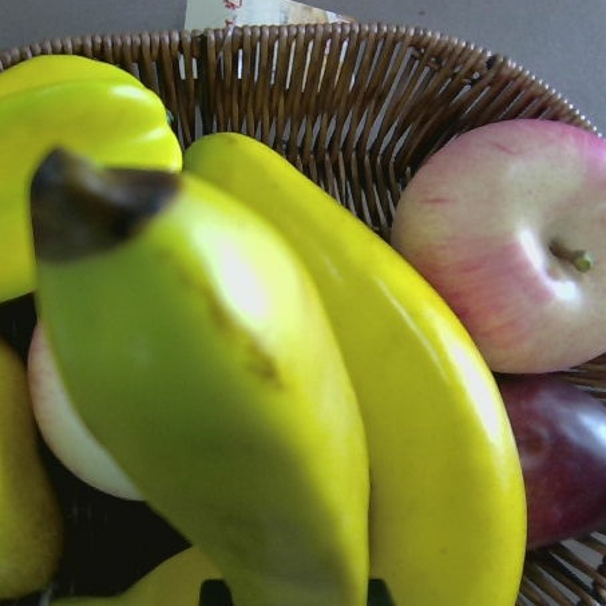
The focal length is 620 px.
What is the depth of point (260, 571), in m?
0.131
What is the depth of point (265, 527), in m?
0.126
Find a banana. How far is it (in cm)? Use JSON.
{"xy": [183, 315], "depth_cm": 11.1}
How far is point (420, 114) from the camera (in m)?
0.236
